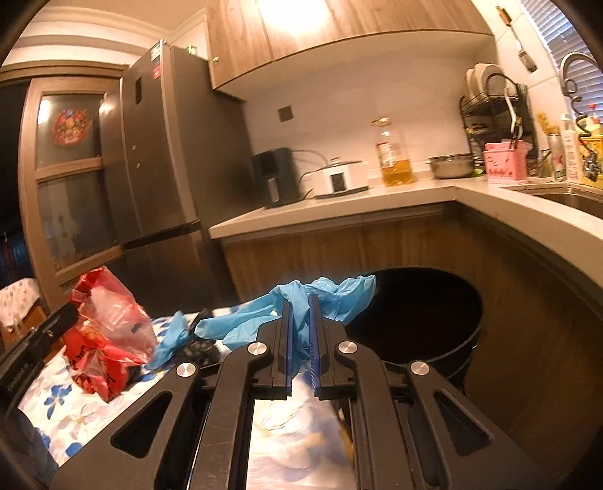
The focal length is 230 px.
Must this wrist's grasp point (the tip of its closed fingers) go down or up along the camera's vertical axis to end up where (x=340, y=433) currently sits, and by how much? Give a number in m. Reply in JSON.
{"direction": "down", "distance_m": 0.185}

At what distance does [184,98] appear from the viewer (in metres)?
0.821

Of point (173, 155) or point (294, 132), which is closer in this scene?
point (173, 155)

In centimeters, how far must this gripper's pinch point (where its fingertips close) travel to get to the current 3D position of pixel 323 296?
2.1

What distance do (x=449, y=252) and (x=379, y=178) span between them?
2.130ft

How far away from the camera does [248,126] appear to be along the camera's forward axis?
4.439 ft

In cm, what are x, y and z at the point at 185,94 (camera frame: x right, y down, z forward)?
(-53.9, -71.3, 82.5)

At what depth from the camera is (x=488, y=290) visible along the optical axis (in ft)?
1.516

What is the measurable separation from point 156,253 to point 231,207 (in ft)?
1.476

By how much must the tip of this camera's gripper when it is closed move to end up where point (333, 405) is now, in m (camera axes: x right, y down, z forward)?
(0.047, 0.192, 0.148)

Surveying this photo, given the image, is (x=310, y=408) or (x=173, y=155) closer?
(x=310, y=408)

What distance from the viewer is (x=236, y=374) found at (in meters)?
0.065

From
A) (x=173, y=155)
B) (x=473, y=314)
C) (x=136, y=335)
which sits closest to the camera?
(x=136, y=335)

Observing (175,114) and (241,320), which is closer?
(241,320)

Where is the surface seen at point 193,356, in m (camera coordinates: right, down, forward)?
(-0.159, 0.164, 0.296)

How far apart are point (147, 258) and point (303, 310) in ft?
3.995

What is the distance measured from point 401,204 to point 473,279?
1.137ft

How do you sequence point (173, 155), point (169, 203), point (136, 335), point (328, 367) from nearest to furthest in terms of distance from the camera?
point (328, 367)
point (136, 335)
point (173, 155)
point (169, 203)

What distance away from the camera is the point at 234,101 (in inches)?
47.64

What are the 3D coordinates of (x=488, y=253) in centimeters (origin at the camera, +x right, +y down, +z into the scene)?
(49.2, 1.9, 45.9)

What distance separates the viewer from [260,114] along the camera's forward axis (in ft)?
4.289

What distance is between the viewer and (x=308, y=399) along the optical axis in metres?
0.252

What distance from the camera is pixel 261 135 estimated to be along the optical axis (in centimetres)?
135.0

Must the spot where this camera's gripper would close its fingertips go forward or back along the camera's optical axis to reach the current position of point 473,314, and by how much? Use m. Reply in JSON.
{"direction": "forward", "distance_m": 0.101}

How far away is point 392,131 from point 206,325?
1.112 meters

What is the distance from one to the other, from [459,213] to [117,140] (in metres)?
1.608

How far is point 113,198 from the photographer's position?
1.017 meters
